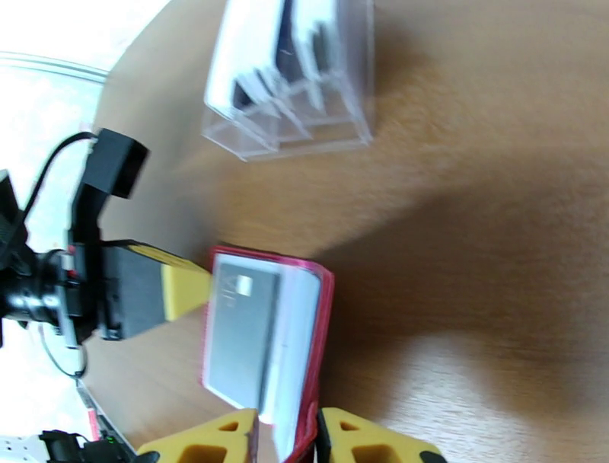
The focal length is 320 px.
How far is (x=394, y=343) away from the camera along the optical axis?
0.463ft

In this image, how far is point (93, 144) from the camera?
7.03 inches

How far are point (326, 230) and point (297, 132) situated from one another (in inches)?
2.47

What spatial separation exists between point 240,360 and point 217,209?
10.8 cm

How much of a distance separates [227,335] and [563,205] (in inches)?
7.86

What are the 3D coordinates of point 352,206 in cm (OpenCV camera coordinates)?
(2.6, -2.2, 15.9)

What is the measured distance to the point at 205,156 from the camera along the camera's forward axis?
0.792 ft

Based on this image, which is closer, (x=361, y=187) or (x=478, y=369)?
(x=478, y=369)

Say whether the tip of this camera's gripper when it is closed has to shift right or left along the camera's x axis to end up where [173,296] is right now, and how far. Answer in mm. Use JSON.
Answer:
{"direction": "left", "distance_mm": 79}

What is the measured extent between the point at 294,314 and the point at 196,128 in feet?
0.608

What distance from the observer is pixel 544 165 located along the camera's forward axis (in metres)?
0.099

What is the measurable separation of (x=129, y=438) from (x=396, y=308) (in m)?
0.440

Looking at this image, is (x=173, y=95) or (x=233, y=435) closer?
(x=233, y=435)

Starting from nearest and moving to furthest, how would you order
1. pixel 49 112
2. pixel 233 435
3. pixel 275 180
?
pixel 233 435 < pixel 275 180 < pixel 49 112

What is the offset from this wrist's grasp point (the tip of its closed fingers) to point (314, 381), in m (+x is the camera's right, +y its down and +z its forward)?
(0.006, 0.019, 0.070)

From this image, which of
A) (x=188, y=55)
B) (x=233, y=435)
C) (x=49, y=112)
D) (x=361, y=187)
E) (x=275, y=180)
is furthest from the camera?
(x=49, y=112)

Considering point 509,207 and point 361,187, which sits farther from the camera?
point 361,187

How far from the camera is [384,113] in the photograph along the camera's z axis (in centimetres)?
14.8

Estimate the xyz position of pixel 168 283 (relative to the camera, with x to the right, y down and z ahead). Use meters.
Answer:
(-0.079, 0.019, 0.182)

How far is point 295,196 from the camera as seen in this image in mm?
182

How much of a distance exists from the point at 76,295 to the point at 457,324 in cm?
20.4

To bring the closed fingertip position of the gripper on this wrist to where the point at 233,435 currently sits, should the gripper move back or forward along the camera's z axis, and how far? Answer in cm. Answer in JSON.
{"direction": "back", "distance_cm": 2.1}

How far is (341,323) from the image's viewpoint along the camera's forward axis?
0.159 m

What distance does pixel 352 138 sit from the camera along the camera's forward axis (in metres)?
0.159

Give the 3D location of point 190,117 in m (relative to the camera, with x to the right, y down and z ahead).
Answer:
(-0.099, -0.122, 0.262)

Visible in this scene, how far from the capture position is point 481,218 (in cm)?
11.8

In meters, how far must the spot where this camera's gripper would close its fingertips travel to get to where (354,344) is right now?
0.069
